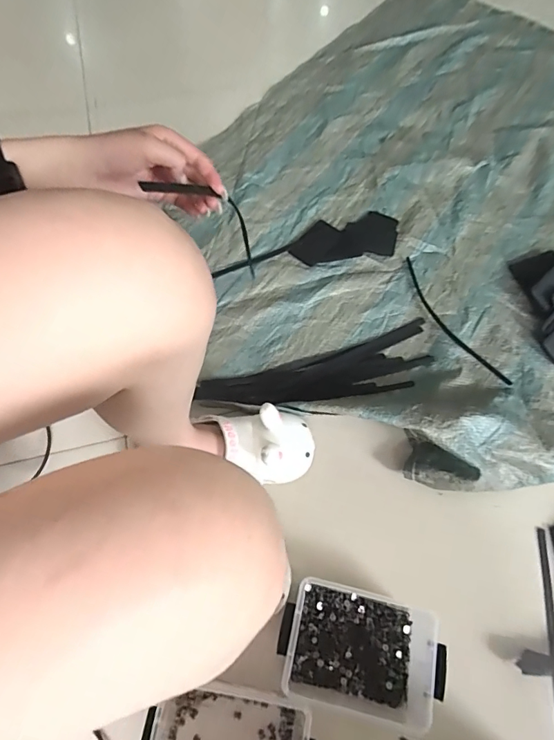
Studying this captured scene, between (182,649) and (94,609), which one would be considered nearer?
(94,609)

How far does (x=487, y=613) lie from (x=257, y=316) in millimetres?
569

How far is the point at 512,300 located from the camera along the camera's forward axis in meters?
0.82

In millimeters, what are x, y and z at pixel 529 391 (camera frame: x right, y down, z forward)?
(420, 35, 722)

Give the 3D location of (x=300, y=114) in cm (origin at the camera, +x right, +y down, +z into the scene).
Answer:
(6.1, -64.9, 110.4)

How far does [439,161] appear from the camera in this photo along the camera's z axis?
0.98m

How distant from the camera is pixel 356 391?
28.24 inches

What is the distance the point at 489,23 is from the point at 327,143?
0.73 m

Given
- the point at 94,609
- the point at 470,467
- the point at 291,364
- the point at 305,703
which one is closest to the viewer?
the point at 94,609

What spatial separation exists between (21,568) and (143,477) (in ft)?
0.17

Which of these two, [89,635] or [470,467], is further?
[470,467]

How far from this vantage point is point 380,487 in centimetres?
66.7

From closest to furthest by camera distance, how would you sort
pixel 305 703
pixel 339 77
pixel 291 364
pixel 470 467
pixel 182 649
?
1. pixel 182 649
2. pixel 305 703
3. pixel 470 467
4. pixel 291 364
5. pixel 339 77

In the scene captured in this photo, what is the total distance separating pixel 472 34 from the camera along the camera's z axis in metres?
1.25

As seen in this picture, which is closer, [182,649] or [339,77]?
[182,649]

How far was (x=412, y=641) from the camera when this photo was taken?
22.30 inches

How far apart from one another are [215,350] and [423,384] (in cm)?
35.6

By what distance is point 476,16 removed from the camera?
1.27 meters

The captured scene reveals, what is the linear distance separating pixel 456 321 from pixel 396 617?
0.50 meters

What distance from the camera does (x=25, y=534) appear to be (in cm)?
16.9

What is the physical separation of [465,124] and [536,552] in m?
1.00

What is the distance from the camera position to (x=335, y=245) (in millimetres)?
866

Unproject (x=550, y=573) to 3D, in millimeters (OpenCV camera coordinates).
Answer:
(394, 293, 625)
